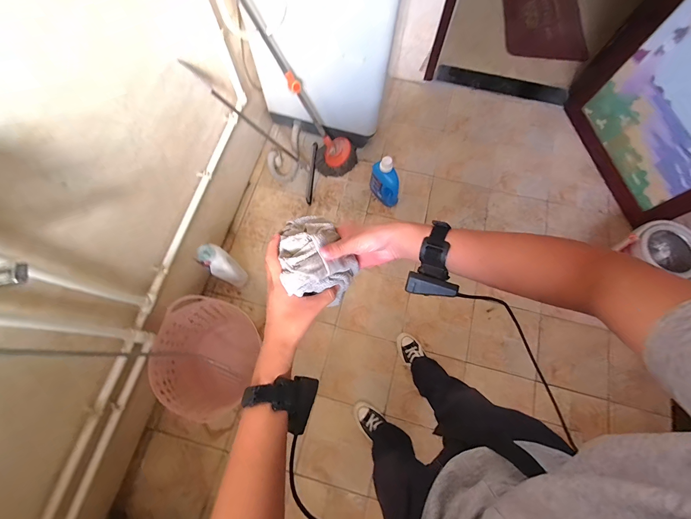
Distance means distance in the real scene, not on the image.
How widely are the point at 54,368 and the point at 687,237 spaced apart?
88.71 inches

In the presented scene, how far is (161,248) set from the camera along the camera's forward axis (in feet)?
3.53

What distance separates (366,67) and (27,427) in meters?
1.53

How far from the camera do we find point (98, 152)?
2.541ft

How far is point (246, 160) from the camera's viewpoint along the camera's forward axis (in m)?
1.48

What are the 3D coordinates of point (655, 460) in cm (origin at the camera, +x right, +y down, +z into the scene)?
(21.6, 14.0, 21.5)

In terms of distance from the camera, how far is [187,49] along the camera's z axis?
0.94 m

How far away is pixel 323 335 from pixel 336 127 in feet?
3.34

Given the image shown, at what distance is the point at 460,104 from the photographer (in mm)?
1726

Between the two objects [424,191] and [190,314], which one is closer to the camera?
[190,314]

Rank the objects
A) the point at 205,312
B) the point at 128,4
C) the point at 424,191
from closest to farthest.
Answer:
the point at 128,4
the point at 205,312
the point at 424,191

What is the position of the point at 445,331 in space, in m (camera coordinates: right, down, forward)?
(0.457, 0.327, 1.409)

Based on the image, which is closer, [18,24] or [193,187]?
[18,24]

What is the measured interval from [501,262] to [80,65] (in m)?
0.95

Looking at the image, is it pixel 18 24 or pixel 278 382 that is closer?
pixel 278 382

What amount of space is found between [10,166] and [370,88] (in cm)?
116.8

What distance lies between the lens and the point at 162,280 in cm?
105.7

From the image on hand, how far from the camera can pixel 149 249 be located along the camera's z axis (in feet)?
3.39

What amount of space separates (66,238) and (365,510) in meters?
1.31

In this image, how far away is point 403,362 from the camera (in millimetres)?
1330

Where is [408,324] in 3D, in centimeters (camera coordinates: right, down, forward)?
(28.3, 29.1, 139.6)

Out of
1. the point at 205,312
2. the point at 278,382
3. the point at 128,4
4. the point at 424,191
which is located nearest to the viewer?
the point at 278,382

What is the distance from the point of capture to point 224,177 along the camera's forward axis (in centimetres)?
133.4
